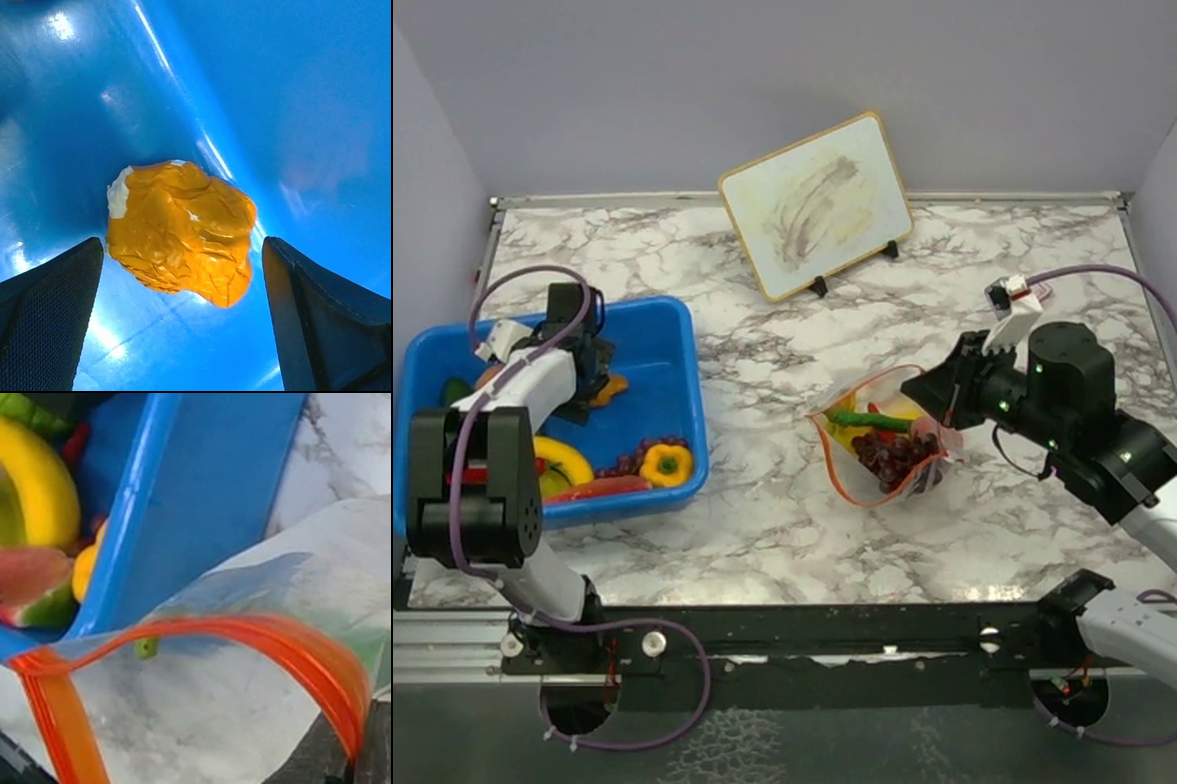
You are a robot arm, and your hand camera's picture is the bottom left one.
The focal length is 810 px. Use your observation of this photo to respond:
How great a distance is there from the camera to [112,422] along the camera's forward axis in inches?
25.12

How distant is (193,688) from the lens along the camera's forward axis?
1.710 feet

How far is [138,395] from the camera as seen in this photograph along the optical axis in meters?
0.622

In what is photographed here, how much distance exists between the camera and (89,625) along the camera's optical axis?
1.313 ft

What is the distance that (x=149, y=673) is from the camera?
55.1cm

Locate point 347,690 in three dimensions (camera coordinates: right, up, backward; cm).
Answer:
(2.6, -1.7, -13.4)

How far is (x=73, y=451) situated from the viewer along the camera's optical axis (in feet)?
2.123

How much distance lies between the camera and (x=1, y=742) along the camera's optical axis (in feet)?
2.140

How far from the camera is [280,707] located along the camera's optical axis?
46.8cm

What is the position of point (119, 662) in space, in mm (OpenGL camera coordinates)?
(-48, -51, -575)

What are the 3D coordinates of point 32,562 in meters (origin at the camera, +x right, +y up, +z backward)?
(-0.094, 0.015, -0.528)

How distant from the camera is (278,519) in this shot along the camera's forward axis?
0.503 metres
